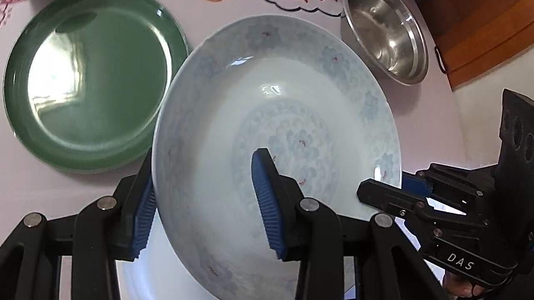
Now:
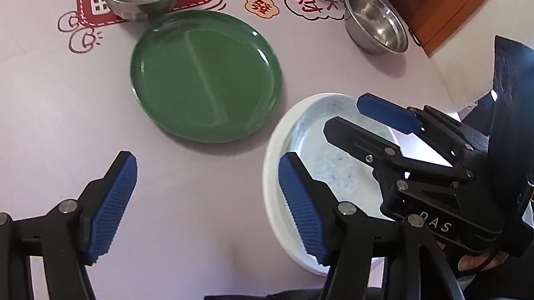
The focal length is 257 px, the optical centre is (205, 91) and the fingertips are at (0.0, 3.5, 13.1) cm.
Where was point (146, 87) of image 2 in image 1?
[17, 83]
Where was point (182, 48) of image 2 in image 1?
[72, 37]
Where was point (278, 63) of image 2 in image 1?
[184, 71]
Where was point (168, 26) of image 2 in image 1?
[68, 7]
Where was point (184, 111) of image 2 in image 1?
[47, 119]
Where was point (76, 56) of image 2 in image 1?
out of view
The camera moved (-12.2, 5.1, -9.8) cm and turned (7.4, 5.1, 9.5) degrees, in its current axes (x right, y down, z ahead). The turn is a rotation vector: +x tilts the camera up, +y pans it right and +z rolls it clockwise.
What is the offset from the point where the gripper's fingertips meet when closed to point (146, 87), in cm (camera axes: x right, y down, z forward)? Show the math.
Match in image 1: (17, 83)
Lens distortion: too large to triangulate
Depth by eye ≈ 27.2 cm
Right of the camera = (x - centre x) × depth / focal length = (146 - 205) × 27.2 / 257 = -6.2 cm
Down from the camera = (y - centre y) × depth / focal length = (87 - 91) × 27.2 / 257 = -0.4 cm
From the fingertips = (right, down, depth) - fingertips = (-6.2, -0.4, 27.2) - (0.0, 3.5, 13.1) = (-6.2, -3.9, 14.1) cm
Would the fingertips close on that exact spot? no
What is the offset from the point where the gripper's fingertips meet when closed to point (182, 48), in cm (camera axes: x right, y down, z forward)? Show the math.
Match in image 1: (72, 37)
Lens distortion: too large to triangulate
Depth by eye ≈ 30.9 cm
Right of the camera = (x - centre x) × depth / focal length = (182 - 205) × 30.9 / 257 = -2.8 cm
Down from the camera = (y - centre y) × depth / focal length = (48 - 91) × 30.9 / 257 = -5.2 cm
From the fingertips = (right, down, depth) - fingertips = (-2.8, -5.2, 30.9) - (0.0, 3.5, 13.1) = (-2.8, -8.7, 17.8) cm
Would the fingertips close on that exact spot? no
